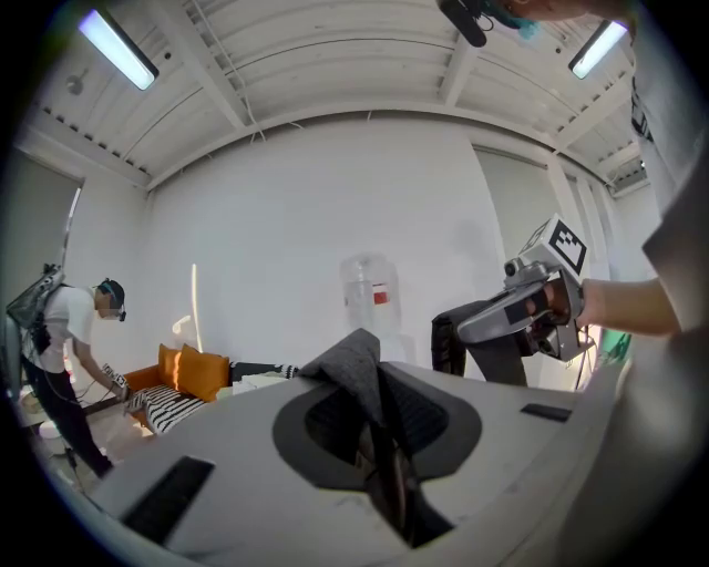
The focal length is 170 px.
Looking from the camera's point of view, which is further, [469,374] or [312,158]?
[312,158]

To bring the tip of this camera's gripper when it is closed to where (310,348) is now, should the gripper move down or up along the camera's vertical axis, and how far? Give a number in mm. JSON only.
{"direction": "down", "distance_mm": 421}

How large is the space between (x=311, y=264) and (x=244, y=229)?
656 mm

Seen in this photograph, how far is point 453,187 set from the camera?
43.68 inches

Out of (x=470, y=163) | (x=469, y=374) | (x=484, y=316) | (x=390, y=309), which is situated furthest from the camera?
(x=470, y=163)

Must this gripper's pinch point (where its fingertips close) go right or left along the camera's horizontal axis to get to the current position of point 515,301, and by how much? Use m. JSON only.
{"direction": "right", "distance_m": 0.144}

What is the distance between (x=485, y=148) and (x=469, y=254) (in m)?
1.369

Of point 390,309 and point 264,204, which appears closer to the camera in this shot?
point 390,309

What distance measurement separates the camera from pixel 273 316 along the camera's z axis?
1072 mm

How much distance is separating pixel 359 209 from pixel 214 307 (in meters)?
1.380

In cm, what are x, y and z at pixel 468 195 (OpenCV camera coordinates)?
(82.1, -64.9, 110.4)

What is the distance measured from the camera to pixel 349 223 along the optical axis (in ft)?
3.620

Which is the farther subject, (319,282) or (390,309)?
(319,282)

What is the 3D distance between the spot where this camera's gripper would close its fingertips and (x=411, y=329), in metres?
1.023

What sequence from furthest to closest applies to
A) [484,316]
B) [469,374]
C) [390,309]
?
[469,374] > [390,309] > [484,316]

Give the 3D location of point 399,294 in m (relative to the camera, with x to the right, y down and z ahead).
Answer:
(0.235, 0.103, 1.062)

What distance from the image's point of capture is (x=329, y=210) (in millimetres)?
1113

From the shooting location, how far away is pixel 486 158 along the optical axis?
1283mm

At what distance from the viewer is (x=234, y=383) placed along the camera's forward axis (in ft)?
2.565

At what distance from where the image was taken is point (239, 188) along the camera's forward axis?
3.793 ft

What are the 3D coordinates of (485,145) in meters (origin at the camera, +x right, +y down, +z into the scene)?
(1.323, -1.434, 1.264)

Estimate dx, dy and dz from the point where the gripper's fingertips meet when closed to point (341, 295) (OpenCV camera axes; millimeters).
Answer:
(-145, 56, 959)

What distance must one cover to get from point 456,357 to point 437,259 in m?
0.974

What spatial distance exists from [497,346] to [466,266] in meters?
1.092

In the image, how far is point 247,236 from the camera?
1119mm

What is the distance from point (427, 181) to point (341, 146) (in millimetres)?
742

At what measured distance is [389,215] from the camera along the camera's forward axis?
1102 mm
